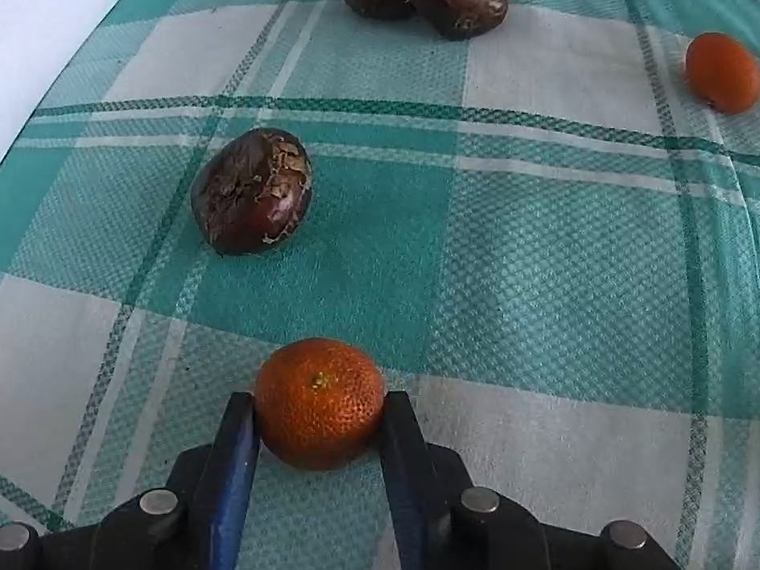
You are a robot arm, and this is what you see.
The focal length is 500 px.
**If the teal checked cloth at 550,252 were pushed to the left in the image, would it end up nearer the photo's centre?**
yes

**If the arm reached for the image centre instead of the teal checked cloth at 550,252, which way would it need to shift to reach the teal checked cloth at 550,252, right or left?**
right

